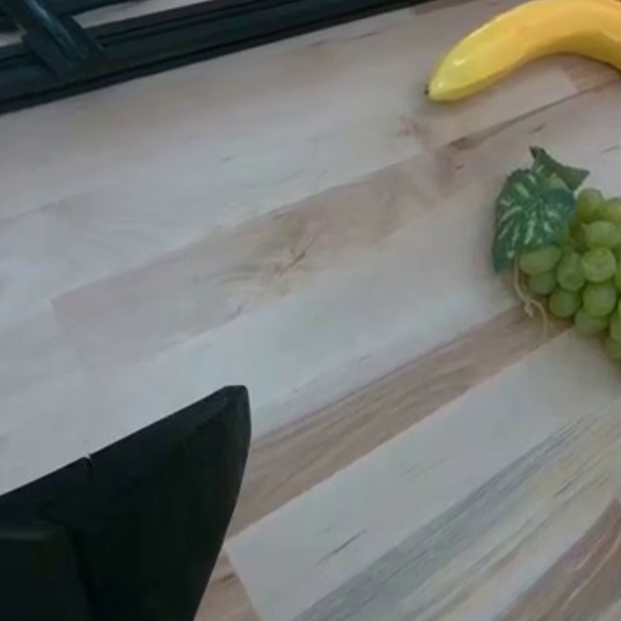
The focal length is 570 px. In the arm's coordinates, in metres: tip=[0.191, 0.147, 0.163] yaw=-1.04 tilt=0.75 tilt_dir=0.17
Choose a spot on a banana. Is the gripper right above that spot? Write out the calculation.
Banana: pixel (581, 23)
Going straight down, the gripper lands at: (302, 472)
Error right in the image: about 0.158 m
Error up in the image: about 0.281 m
Image right, in the arm's axes = (cos(yaw), sin(yaw)) = (cos(-1.04), sin(-1.04)) = (0.506, -0.862)
Image up, in the arm's axes = (-sin(yaw), cos(yaw)) = (0.862, 0.506)
Move = error right * image right + error up * image up = 0.158 * (0.506, -0.862) + 0.281 * (0.862, 0.506) = (0.322, 0.006) m
Target = tip + move = (0.191, 0.147) + (0.322, 0.006) = (0.513, 0.153) m
Length of the move = sqrt(0.322^2 + 0.006^2) = 0.322 m
Lined up (within 0.02 m)? 0.322 >= 0.02, so no
